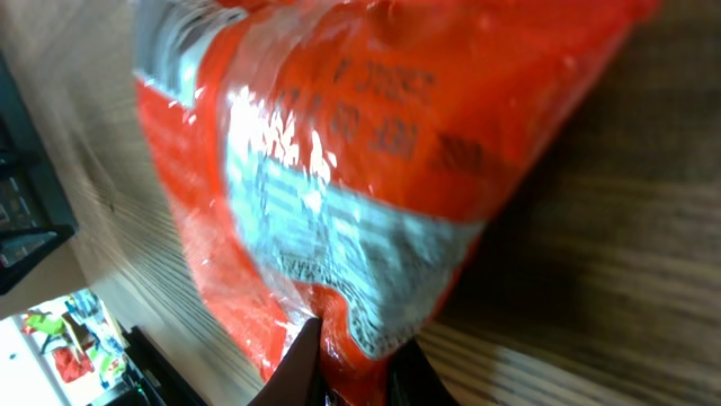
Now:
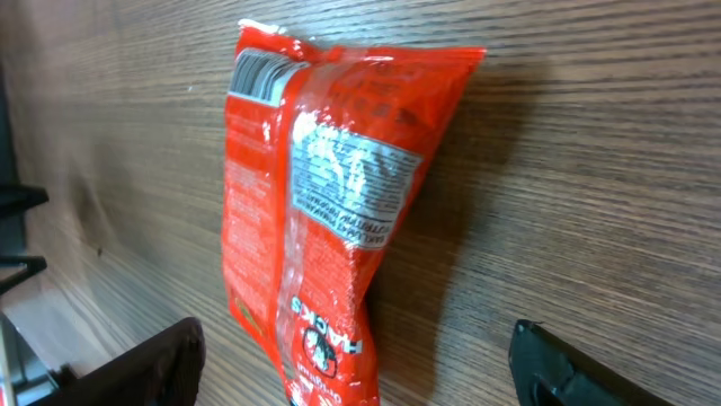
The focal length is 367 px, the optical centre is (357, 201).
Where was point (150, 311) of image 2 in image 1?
[162, 257]
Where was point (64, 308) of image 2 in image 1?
[116, 274]
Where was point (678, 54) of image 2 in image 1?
out of view
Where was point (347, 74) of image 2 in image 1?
moved
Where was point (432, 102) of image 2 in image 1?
moved
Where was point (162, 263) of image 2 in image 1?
[152, 199]
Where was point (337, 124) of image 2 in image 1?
moved
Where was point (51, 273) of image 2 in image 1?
[97, 244]
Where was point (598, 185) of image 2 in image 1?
out of view
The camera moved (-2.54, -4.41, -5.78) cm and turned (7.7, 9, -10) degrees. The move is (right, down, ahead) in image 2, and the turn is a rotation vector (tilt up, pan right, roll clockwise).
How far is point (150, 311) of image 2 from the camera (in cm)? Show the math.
In image 1: (162, 257)
Lens distortion: small
Corrected for the turn = (162, 257) rotated by (-7.7, -9, 10) degrees = (62, 272)
Shift in x = 62 - 150 = -88 px
Pixels from centre = 62 - 357 = -295 px
Depth = (focal length * move right - pixels from centre * move ahead) / shift = (367 * (-2.54) - (-295) * (-5.78)) / (-88) = (-932.18 - 1705.1) / (-88) = -2637.28 / (-88) = 30.0 cm
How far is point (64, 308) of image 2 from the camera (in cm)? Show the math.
In image 1: (116, 274)
Lens distortion: small
Corrected for the turn = (116, 274) rotated by (-7.7, -9, 10) degrees = (-2, 284)
Shift in x = -2 - 64 = -66 px
Pixels from centre = -2 - 357 = -359 px
Depth = (focal length * move right - pixels from centre * move ahead) / shift = (367 * (-2.54) - (-359) * (-5.78)) / (-66) = (-932.18 - 2075.02) / (-66) = -3007.2 / (-66) = 45.6 cm
